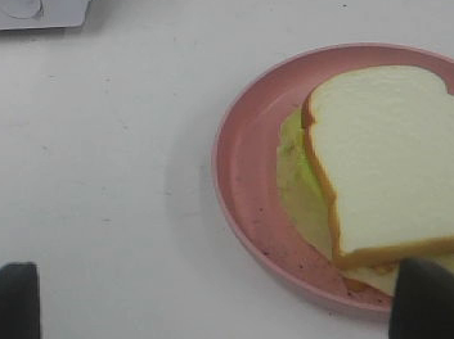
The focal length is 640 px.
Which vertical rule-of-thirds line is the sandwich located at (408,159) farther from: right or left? left
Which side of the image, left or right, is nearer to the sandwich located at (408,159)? right
